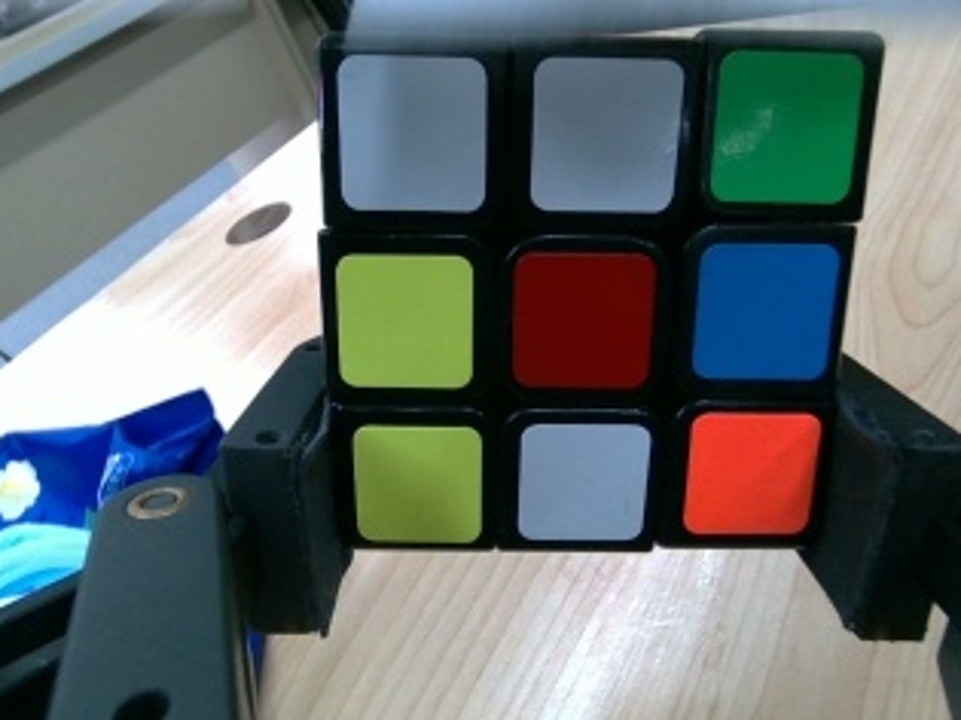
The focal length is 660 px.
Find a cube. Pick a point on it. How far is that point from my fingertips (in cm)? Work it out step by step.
Where the fingertips would meet: at (546, 409), depth ≈ 11.4 cm
Cube: at (587, 288), depth ≈ 7.7 cm
Forward = object depth − fingertip depth = 7.7 − 11.4 = -3.7 cm
Right of the fingertips ≈ 0.2 cm
Down from the fingertips ≈ -1.6 cm
Distance = √(forward² + right² + down²) = √((-3.7)² + 0.2² + (-1.6)²) = 4.0 cm
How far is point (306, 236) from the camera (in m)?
0.407
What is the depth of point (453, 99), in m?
0.071
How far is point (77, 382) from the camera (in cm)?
36.6
